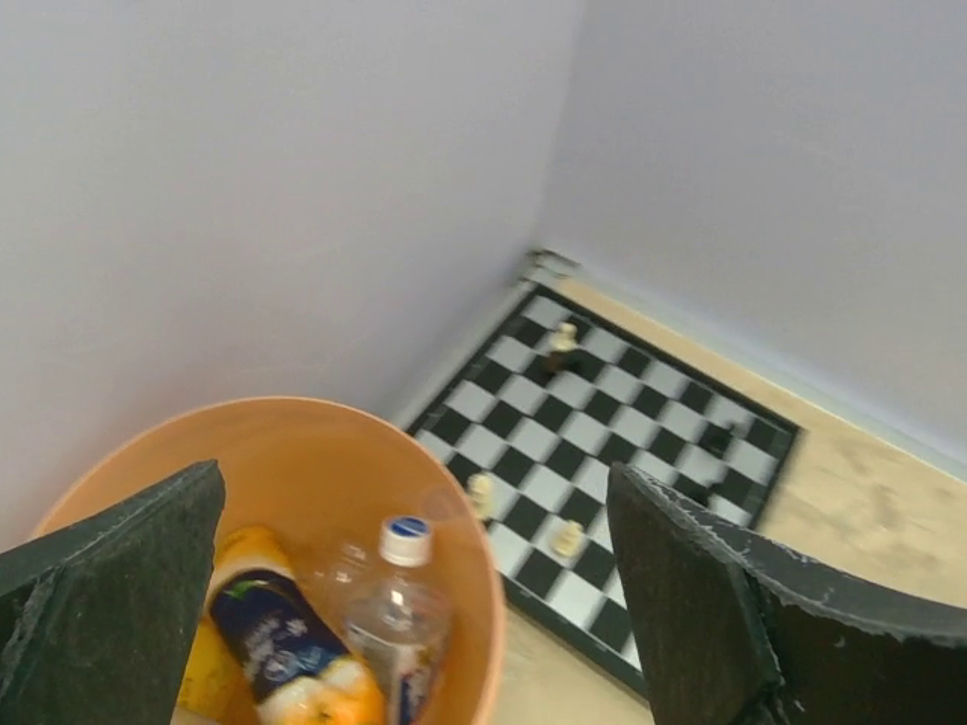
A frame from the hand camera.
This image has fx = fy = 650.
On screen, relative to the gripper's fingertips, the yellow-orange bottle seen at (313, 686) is lower.
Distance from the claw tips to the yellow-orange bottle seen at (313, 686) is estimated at 25 centimeters.
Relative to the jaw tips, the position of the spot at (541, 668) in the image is lower.
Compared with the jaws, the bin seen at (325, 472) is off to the left.
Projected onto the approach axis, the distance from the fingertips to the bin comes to 14 centimeters.
